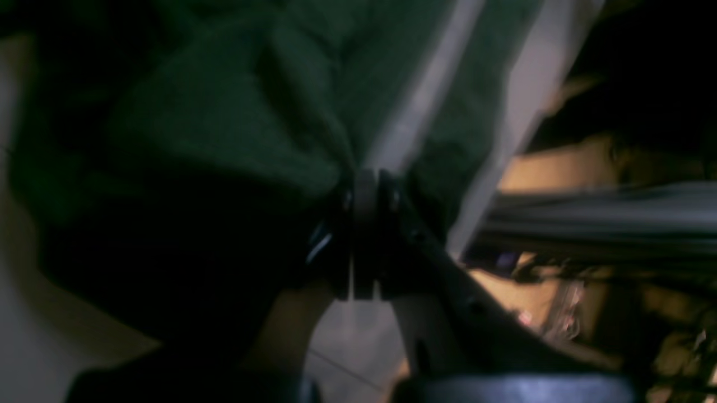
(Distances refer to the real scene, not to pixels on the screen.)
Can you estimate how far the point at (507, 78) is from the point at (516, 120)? About 41 millimetres
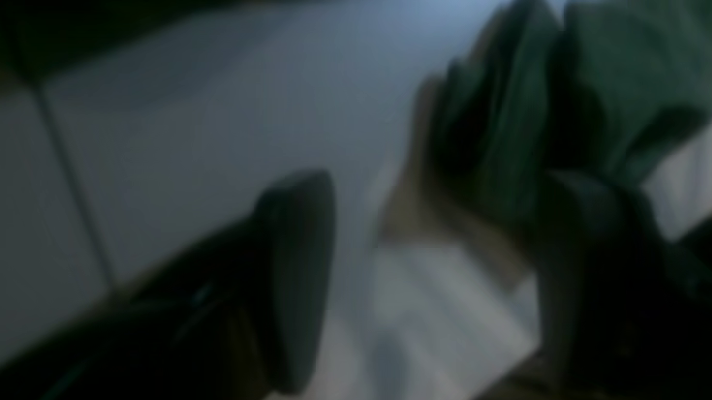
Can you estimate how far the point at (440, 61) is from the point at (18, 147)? About 90 millimetres
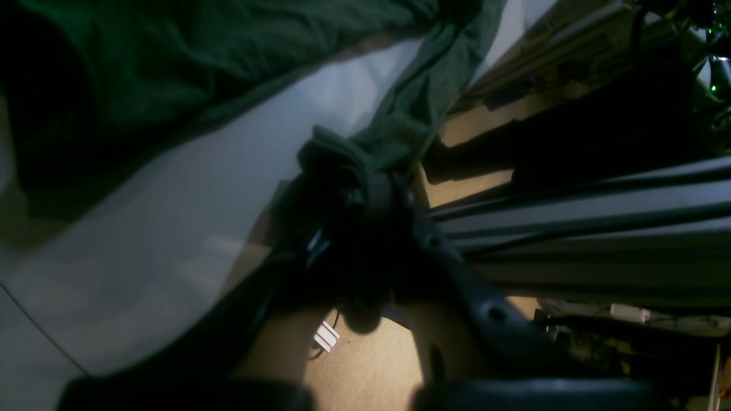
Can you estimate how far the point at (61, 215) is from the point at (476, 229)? About 258 millimetres
